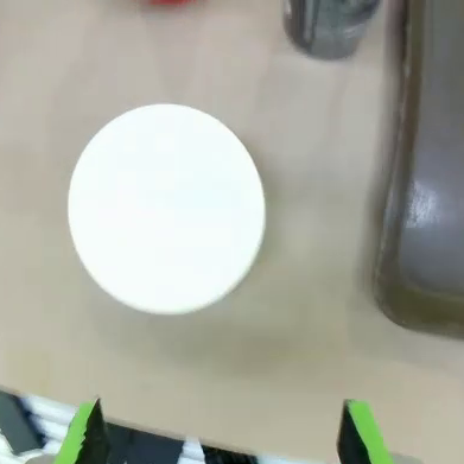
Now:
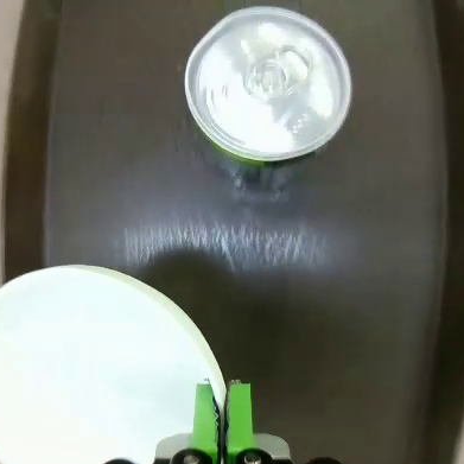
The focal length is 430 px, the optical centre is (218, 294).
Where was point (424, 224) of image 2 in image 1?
out of view
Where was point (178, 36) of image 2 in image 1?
out of view
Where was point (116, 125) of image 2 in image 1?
out of view
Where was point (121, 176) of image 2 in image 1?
out of view
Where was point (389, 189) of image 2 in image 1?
out of view
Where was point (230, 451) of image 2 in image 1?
on the gripper
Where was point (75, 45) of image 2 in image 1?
out of view
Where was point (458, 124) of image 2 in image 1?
out of view
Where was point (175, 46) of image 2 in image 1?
out of view
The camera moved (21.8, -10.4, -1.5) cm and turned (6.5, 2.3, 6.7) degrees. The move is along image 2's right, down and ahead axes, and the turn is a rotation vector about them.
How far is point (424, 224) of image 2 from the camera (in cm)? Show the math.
Match in image 1: out of view, so can't triangulate
Depth ≈ 23.5 cm
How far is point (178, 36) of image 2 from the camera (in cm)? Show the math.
Match in image 1: out of view, so can't triangulate
Depth ≈ 23.4 cm
